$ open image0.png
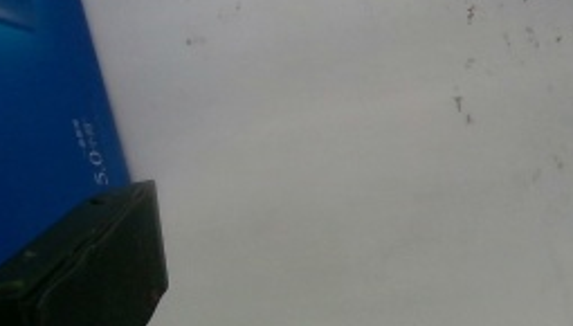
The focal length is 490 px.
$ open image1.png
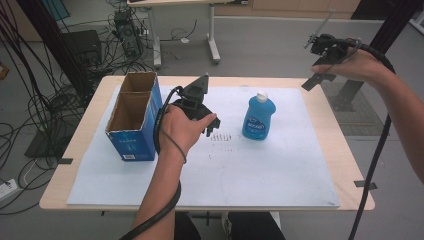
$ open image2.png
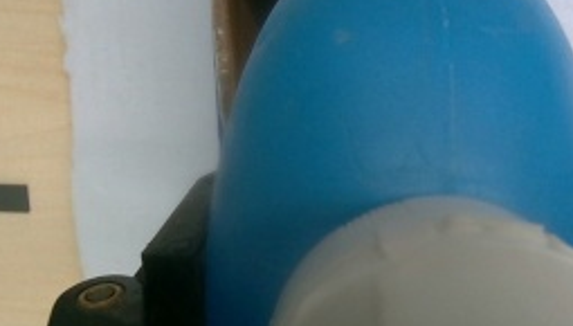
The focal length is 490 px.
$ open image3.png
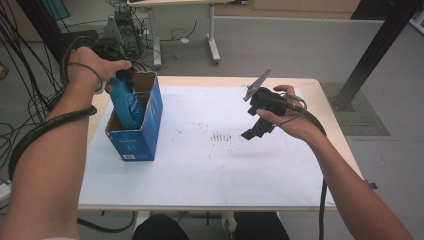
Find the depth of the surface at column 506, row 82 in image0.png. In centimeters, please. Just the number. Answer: 23.9
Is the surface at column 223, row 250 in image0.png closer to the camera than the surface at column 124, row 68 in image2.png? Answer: yes
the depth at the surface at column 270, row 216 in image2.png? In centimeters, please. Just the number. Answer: 8.0
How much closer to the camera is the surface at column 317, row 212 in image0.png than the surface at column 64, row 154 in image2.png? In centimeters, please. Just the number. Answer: 10.1
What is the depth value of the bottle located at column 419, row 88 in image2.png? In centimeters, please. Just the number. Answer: 7.7
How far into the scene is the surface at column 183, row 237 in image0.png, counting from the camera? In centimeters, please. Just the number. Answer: 27.7
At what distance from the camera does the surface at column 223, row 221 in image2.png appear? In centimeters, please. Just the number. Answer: 8.8
